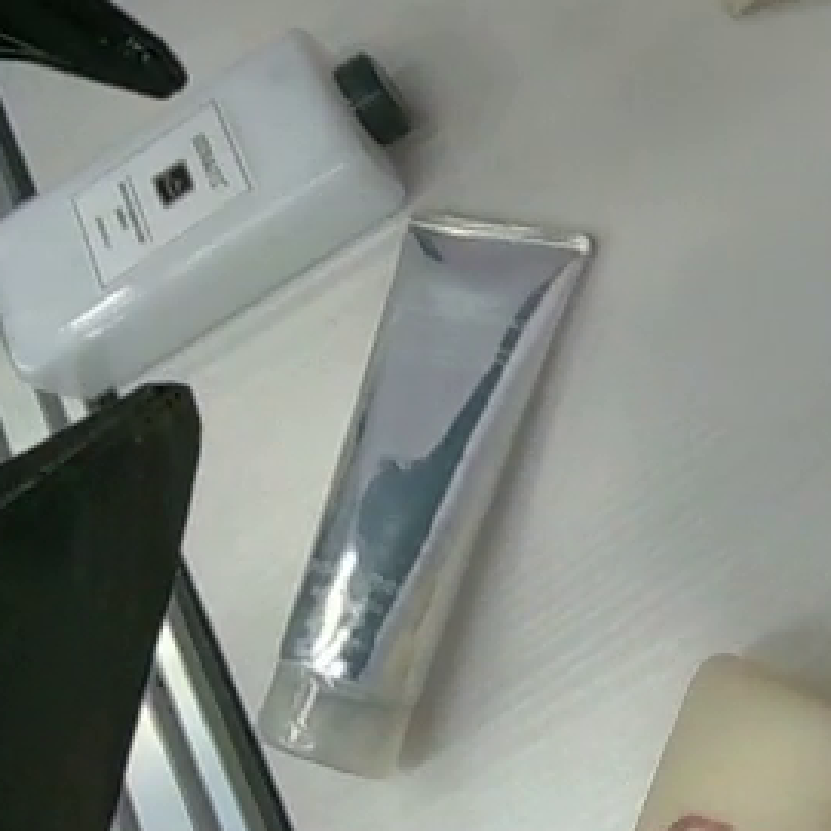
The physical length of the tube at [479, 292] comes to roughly 19.4 centimeters.
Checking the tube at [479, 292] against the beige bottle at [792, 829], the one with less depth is the beige bottle.
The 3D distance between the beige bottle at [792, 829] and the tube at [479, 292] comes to 20.8 centimeters.
